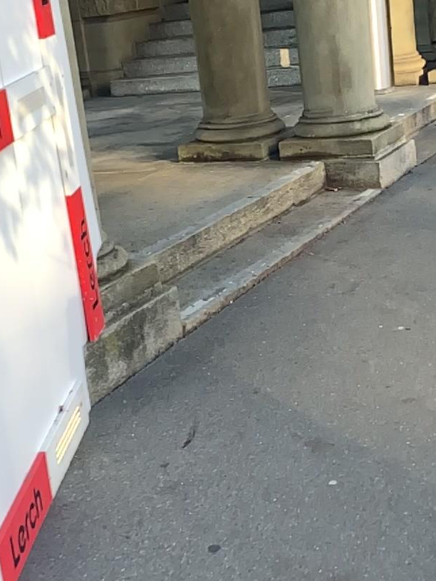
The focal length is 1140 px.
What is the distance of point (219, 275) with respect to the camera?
4852 mm

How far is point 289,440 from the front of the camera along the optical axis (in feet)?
11.0

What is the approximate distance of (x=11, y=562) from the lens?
2825 millimetres

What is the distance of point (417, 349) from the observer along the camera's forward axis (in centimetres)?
392

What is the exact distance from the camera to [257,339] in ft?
13.7

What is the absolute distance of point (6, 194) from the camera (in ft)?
9.96

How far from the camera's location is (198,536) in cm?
291

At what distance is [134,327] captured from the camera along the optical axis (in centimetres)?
414
